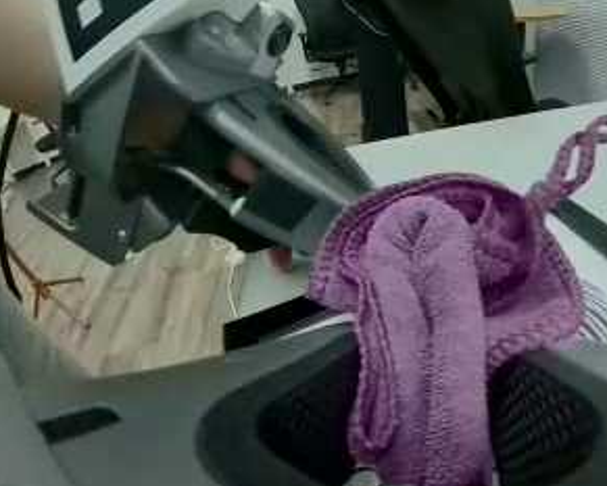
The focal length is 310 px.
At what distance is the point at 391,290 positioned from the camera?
8.6 centimetres

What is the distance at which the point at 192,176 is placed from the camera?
4.98 inches

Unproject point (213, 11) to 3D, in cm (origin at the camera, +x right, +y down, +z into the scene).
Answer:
(-4.0, -8.3, 10.6)

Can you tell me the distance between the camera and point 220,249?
1572 mm

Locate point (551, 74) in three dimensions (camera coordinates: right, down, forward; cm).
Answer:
(156.1, -109.3, 141.7)

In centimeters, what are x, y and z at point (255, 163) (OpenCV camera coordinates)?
(-1.8, -2.8, 11.8)

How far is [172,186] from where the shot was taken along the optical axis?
147 millimetres

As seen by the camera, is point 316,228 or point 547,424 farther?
point 316,228

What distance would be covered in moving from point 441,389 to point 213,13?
14.4 cm

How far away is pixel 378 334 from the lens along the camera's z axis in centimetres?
8.4

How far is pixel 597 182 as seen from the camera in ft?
0.491

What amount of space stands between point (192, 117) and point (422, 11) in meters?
0.442

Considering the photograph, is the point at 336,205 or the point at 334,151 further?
the point at 334,151

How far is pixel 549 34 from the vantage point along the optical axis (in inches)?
50.54

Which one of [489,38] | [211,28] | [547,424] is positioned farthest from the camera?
[489,38]

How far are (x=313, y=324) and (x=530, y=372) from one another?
0.101 metres

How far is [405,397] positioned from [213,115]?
10.1 centimetres

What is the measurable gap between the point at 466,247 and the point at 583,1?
6.655 feet

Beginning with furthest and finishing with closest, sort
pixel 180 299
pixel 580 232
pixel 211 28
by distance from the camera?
1. pixel 180 299
2. pixel 580 232
3. pixel 211 28

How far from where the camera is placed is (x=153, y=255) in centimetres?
172.6

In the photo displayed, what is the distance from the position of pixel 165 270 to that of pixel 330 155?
63.20 inches

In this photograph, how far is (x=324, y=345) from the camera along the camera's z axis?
8.7 centimetres

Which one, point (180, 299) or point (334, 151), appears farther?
point (180, 299)
